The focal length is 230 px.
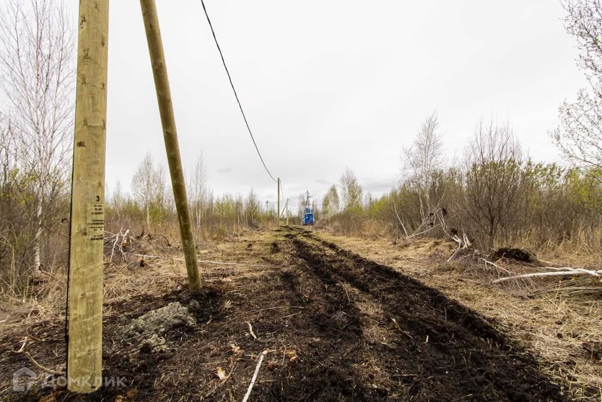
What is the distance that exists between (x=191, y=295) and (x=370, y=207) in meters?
24.4

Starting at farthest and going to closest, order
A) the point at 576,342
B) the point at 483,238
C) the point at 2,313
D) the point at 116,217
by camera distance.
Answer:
the point at 116,217, the point at 483,238, the point at 2,313, the point at 576,342

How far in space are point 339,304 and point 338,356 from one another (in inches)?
54.5

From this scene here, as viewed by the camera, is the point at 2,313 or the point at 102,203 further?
the point at 2,313

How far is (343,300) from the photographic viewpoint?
3.65 m

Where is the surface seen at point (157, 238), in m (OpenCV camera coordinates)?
(-6.29, 1.66, 10.04)

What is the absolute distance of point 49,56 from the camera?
6.00 metres

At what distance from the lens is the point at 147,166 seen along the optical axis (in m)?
21.7

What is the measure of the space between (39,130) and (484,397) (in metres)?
9.39

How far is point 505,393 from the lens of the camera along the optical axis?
1.74m

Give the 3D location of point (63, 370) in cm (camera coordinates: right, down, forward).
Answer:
(-194, 139, 188)

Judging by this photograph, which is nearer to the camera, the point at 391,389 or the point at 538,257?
the point at 391,389

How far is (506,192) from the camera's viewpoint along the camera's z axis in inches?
247

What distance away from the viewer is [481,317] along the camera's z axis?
119 inches

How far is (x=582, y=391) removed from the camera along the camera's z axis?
5.74ft

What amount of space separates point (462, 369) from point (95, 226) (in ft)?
10.4

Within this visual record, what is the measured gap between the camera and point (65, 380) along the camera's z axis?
1.67 meters

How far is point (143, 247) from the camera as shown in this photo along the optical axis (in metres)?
7.49

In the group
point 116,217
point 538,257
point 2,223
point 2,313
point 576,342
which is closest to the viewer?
point 576,342

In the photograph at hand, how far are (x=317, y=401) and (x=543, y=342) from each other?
2.64 meters

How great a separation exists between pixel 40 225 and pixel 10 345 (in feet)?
10.1

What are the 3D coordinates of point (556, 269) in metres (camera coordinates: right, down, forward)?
(4.58, 1.23, 4.01)

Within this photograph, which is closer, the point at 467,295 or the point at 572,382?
the point at 572,382
